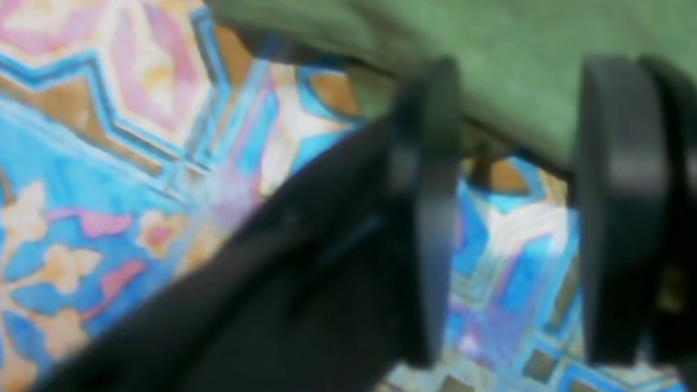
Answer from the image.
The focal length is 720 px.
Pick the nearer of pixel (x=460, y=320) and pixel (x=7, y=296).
pixel (x=460, y=320)
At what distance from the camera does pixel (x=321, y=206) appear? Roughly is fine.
9 cm
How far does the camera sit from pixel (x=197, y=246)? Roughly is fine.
21 cm
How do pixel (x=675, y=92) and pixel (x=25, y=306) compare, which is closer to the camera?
pixel (x=675, y=92)
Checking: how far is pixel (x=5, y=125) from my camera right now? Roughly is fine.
22 cm
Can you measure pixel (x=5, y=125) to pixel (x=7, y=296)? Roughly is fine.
5 cm
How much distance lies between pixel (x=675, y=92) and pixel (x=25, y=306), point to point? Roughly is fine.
19 cm
